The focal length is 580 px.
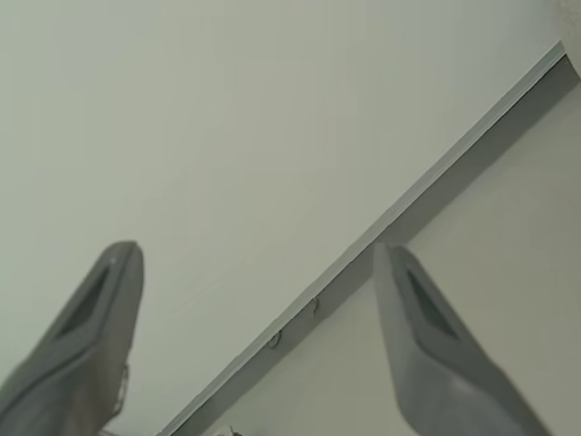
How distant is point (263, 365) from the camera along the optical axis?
1068mm

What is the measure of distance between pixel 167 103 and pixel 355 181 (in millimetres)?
284

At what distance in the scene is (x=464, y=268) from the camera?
0.811 m

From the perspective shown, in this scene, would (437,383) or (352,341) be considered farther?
(352,341)

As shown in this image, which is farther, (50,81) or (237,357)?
(237,357)

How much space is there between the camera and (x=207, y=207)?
830mm

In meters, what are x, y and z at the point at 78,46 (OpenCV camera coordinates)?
(-0.256, -0.207, 0.692)

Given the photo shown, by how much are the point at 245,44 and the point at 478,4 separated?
0.939 ft

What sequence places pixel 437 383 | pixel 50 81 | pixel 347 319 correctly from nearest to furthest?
pixel 437 383
pixel 50 81
pixel 347 319

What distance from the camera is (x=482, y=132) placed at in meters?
0.828

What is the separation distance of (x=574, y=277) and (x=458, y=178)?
0.901ft

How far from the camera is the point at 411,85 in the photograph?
2.553 ft

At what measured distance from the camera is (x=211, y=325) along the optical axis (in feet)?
3.092

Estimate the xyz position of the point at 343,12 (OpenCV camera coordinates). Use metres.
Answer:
(0.062, -0.247, 0.721)

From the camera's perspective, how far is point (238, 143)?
787 millimetres

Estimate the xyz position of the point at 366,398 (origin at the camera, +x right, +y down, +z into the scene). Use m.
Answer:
(0.108, 0.257, 0.822)

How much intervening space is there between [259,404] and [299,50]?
2.001 ft

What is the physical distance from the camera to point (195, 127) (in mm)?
766

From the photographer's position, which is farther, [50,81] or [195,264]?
[195,264]

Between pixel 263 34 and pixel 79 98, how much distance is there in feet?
0.799

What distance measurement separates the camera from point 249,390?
1.065 m

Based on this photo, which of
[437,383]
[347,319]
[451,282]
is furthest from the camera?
[347,319]

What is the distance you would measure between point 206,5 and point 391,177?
1.126 feet
